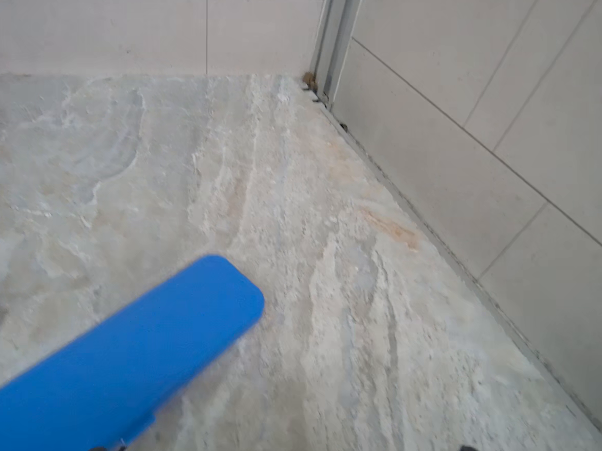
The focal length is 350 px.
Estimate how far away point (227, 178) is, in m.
0.291
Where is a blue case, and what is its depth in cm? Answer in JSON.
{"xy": [83, 401], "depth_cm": 14.8}
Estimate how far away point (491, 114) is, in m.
0.291
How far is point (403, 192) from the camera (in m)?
0.397
